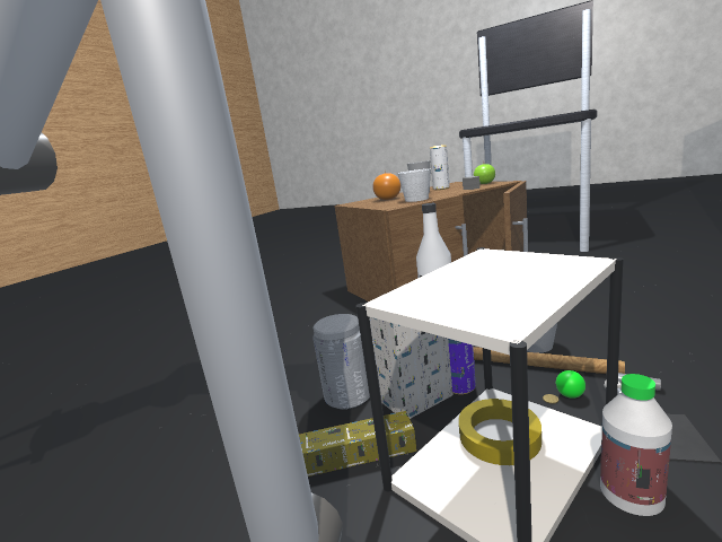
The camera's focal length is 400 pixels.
Estimate the real-world distance between the bottle at pixel (635, 448) and the can at pixel (439, 167). Round it. Answer in a sentence.

The distance of the bottle at pixel (635, 448) from the can at pixel (439, 167) is about 97 cm.

Is the distance from the camera to the bottle at pixel (635, 448) smaller than the distance from the camera to the can at pixel (439, 167)? Yes or no?

Yes

What's nearer the camera in this picture, the ball at pixel (570, 384) or the spot at pixel (562, 208)? Answer in a sentence.

Of the spot at pixel (562, 208) and the ball at pixel (570, 384), the one nearer the lens is the ball at pixel (570, 384).

From this vantage point, how far off is the spot at pixel (67, 57)? Round it. Answer in a sentence.

Along the camera's viewing axis, the spot at pixel (67, 57) is 29 cm out.

I'd like the distance from the camera to the spot at pixel (670, 256). Round it. Answer in a sentence.

Seen from the camera, the spot at pixel (670, 256) lies at a depth of 121 cm.

Depth reading at the spot at pixel (716, 391)? Round it. Answer in a sentence.

The spot at pixel (716, 391) is at a depth of 62 cm.

Work out how far the spot at pixel (58, 418) is from the camera's viewpoint. Round it. Answer in a sentence.

The camera depth at the spot at pixel (58, 418) is 81 cm.

From this vantage point, how far off is the spot at pixel (466, 277)? Round it. Answer in a sentence.

The spot at pixel (466, 277) has a depth from the camera of 50 cm.

